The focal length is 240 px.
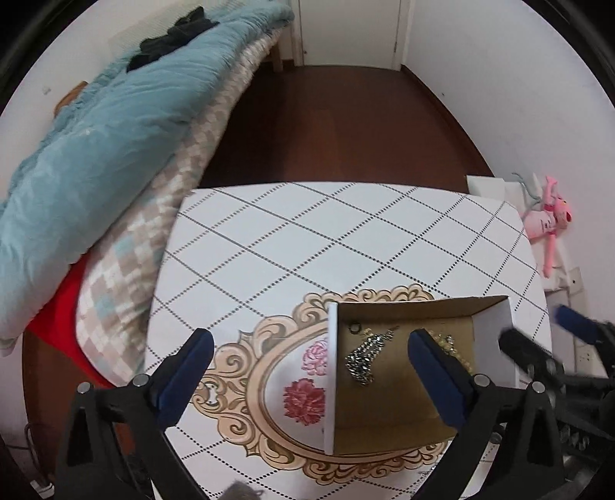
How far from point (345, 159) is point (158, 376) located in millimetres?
1033

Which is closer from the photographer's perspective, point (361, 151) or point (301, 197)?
point (301, 197)

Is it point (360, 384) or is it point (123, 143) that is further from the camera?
point (123, 143)

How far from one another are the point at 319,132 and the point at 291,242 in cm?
98.7

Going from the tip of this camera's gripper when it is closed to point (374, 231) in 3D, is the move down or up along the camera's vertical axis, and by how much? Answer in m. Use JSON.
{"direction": "up", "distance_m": 0.071}

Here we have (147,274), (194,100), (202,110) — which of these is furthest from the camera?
(202,110)

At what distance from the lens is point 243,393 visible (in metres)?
0.205

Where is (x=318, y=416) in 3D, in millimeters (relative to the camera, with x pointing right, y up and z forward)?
(9, -150, 194)

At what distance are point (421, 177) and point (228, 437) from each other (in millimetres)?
1079

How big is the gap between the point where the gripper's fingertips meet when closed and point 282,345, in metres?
0.111

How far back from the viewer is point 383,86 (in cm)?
130.4

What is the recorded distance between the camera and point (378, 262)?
0.851ft

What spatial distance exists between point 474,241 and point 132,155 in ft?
1.628

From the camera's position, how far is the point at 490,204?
0.959 feet

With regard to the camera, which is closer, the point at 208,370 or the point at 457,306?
the point at 457,306

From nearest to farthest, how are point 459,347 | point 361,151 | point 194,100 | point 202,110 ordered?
1. point 459,347
2. point 194,100
3. point 202,110
4. point 361,151

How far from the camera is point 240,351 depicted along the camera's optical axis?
8.81 inches

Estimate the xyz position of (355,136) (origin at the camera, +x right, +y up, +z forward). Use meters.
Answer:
(0.224, 0.608, 1.022)

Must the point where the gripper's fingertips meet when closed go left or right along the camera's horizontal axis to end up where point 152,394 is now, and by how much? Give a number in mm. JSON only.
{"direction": "left", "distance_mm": 53}

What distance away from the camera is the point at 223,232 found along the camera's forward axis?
284 millimetres

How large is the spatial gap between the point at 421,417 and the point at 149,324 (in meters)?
0.329

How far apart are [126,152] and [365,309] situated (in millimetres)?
364

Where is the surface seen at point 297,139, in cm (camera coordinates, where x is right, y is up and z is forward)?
(-5.6, 58.3, 102.3)

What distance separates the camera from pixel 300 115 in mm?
1117

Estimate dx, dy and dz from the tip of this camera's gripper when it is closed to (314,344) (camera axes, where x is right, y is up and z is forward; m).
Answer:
(0.005, -0.048, 0.095)

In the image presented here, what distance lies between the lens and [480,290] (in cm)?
23.7

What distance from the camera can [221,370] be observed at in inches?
8.47
